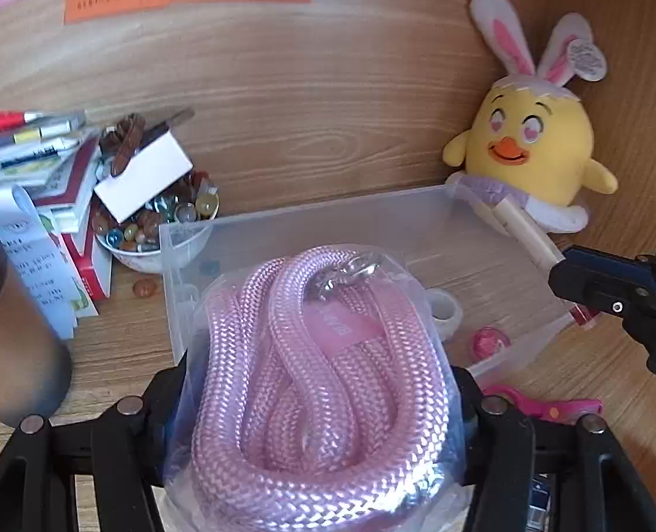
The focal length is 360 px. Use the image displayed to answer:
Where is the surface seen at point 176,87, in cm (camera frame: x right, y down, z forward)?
(-12.7, -14.9, 25.7)

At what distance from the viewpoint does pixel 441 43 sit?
315mm

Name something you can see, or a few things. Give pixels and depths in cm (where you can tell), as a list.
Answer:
- clear plastic bin (314, 229)
- rope (323, 494)
- tape roll (445, 310): 26.1 cm

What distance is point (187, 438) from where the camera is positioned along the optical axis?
0.254ft

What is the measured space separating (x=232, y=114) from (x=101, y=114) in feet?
0.394

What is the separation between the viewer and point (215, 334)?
0.097 m

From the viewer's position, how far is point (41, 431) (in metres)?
0.060

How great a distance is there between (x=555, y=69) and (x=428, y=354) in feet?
1.249

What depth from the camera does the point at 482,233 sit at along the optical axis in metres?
0.294

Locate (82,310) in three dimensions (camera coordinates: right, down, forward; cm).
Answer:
(-19.6, 3.9, 23.9)

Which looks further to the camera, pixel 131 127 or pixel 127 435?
pixel 131 127

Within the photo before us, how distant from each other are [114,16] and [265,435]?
0.298m

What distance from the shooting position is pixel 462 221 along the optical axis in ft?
1.025

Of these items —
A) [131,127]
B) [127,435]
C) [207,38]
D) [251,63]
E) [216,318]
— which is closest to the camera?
[127,435]

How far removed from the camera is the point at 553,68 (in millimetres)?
292

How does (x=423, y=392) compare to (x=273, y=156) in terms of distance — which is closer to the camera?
(x=423, y=392)

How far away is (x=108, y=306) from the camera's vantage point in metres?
0.256

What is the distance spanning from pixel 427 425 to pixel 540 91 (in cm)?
35.7
